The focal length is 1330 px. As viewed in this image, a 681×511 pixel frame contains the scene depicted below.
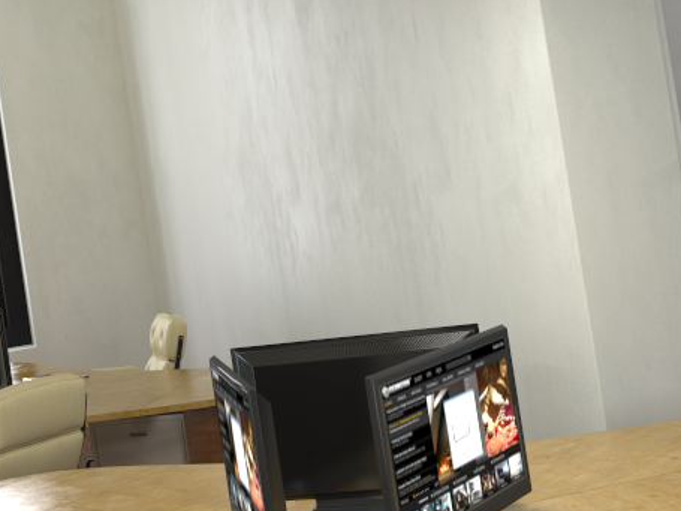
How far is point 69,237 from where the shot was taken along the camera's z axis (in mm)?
11751

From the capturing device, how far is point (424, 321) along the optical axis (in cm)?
708

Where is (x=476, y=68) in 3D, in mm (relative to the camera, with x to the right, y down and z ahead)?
(608, -854, 6153)

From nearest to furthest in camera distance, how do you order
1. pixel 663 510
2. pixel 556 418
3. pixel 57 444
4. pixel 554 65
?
1. pixel 663 510
2. pixel 554 65
3. pixel 556 418
4. pixel 57 444

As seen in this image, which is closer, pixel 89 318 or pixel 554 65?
pixel 554 65

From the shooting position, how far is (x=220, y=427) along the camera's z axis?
4.25m

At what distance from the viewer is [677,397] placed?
5.85 m

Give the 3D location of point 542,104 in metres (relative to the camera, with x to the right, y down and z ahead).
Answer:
(0.83, -0.64, 5.71)

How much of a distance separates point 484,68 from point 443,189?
768mm

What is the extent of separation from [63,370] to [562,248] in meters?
4.23

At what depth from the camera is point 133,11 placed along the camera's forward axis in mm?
11284

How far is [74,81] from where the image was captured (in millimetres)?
11750

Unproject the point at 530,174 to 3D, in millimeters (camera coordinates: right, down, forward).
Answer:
(803, -354, 5896)

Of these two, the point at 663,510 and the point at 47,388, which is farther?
the point at 47,388

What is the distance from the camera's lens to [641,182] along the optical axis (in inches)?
228

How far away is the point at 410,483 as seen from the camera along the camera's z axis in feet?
11.7

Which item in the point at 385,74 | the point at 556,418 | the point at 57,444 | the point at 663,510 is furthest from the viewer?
the point at 385,74

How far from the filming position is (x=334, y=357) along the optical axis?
169 inches

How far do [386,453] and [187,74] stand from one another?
23.1 feet

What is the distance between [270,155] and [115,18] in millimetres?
3785

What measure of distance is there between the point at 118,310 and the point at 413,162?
5657mm

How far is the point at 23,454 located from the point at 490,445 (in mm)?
3091

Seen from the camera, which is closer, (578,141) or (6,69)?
(578,141)
